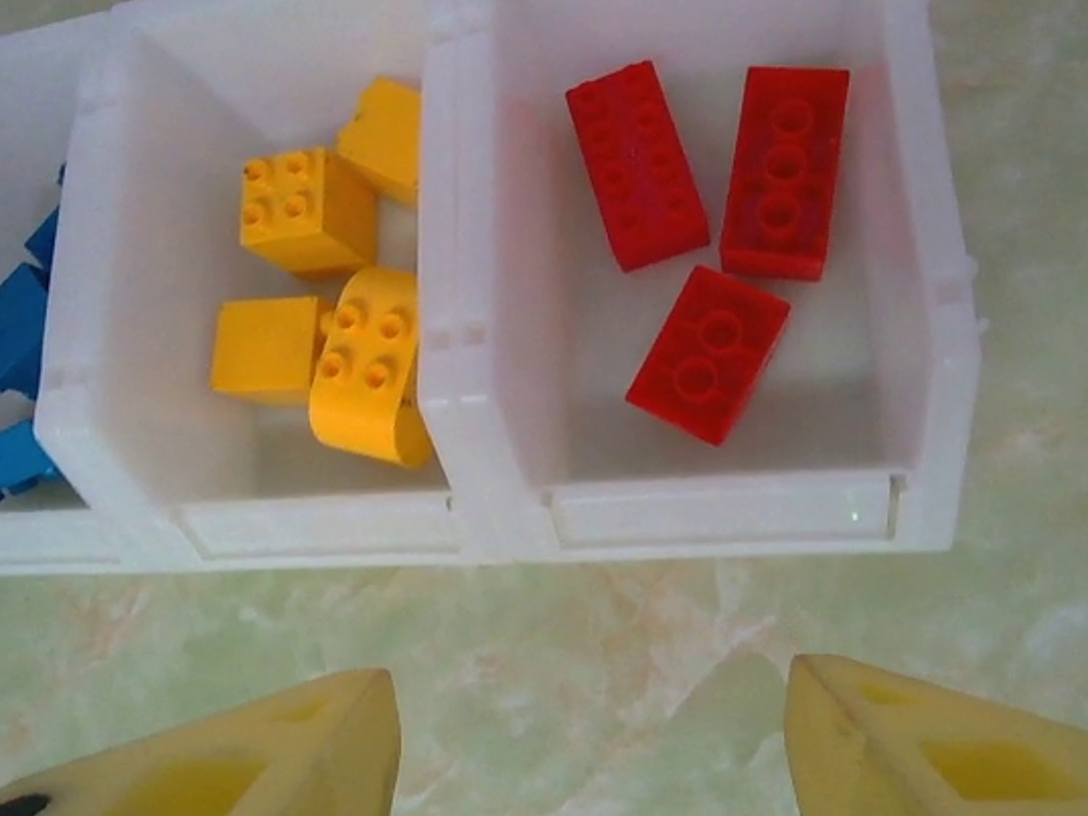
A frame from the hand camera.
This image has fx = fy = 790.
(1) If the picture were mirrored vertically, on which side of the orange-yellow plastic brick @ column 306, row 201 would the studs-up red brick @ column 653, row 211 show up, left or right?
Solution: right
(2) To separate the orange-yellow plastic brick @ column 306, row 201 from the studs-up red brick @ column 653, row 211 by inserting the gripper between them, on which side of the studs-up red brick @ column 653, row 211 does it enter in the image, left or right?
Solution: left
